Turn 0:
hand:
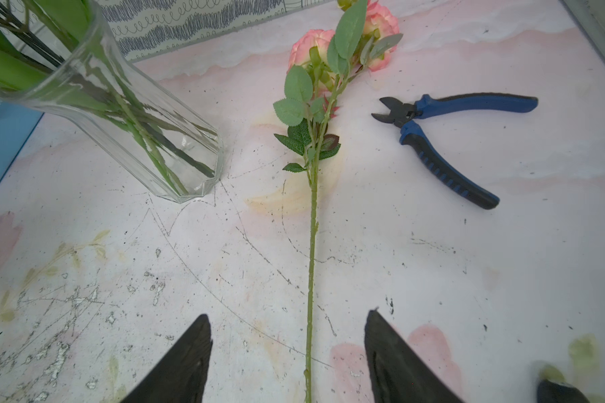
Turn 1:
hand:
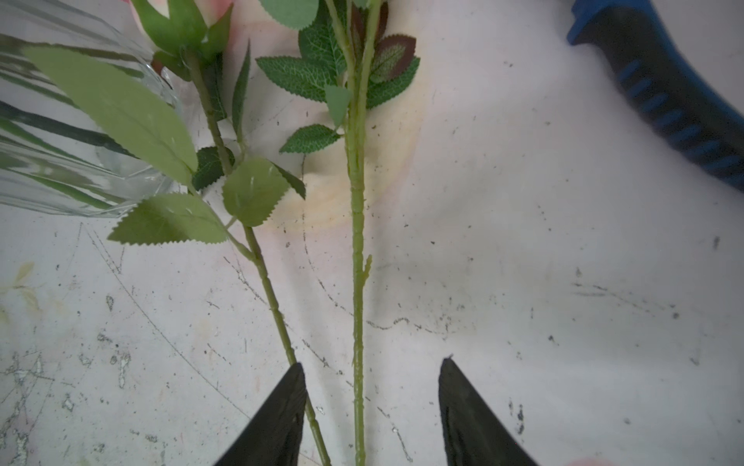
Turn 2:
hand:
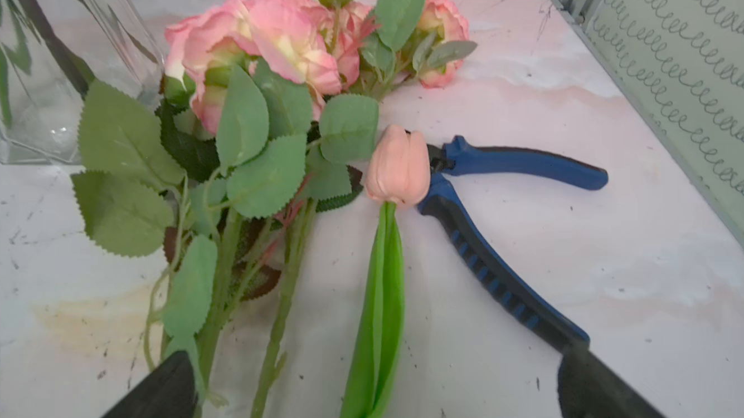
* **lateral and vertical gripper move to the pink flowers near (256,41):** left by 0.053 meters / up by 0.055 meters
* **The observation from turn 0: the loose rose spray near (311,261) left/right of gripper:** right
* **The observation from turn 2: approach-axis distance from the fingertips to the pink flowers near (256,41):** 0.112 meters
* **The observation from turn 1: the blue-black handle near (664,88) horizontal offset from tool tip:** right by 0.109 meters
